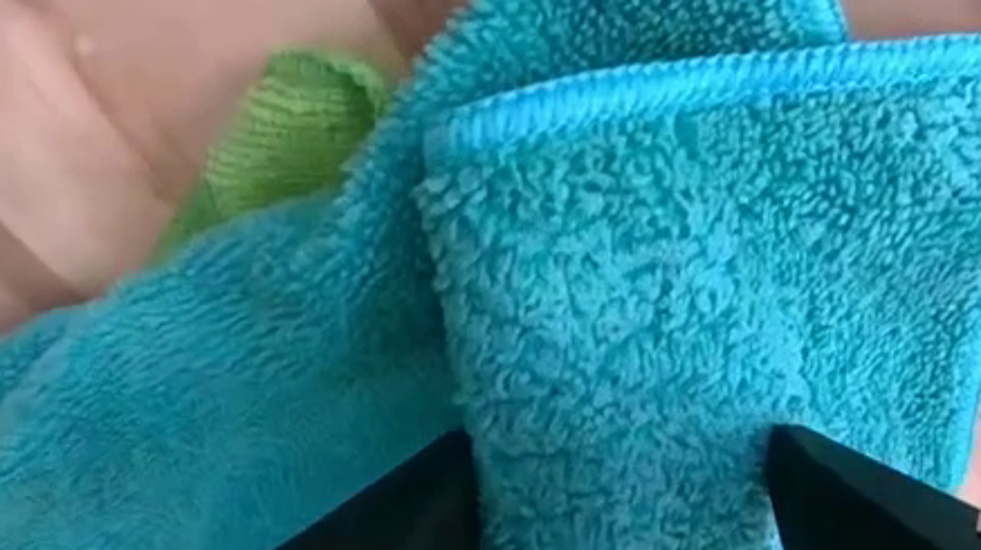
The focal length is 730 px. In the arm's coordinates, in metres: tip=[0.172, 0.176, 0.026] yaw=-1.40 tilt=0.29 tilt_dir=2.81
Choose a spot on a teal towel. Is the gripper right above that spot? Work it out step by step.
Teal towel: at (690, 355)
Where the gripper would land: (638, 454)
Offset right in the image: about 0.006 m
Offset up in the image: about 0.017 m
Image right, in the arm's axes = (cos(yaw), sin(yaw)) = (cos(-1.40), sin(-1.40)) = (0.170, -0.985)
Image up, in the arm's axes = (-sin(yaw), cos(yaw)) = (0.985, 0.170)
Move = offset right * image right + offset up * image up = 0.006 * (0.170, -0.985) + 0.017 * (0.985, 0.170) = (0.018, -0.003) m
New position = tip + move = (0.172, 0.176) + (0.018, -0.003) = (0.190, 0.173) m
Distance to move = sqrt(0.018^2 + (-0.003)^2) = 0.018 m
Lined up (within 0.02 m)? 0.018 < 0.02, so yes
